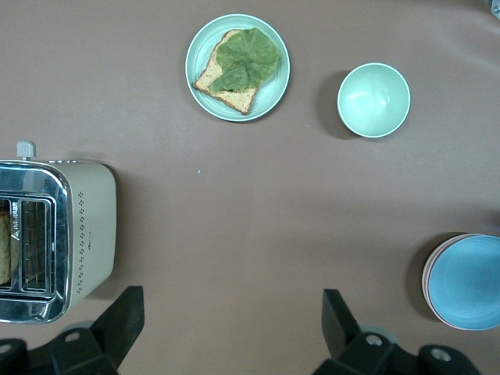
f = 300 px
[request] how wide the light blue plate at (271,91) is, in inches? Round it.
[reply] 8 inches
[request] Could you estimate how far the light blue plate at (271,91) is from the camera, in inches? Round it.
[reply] 23 inches
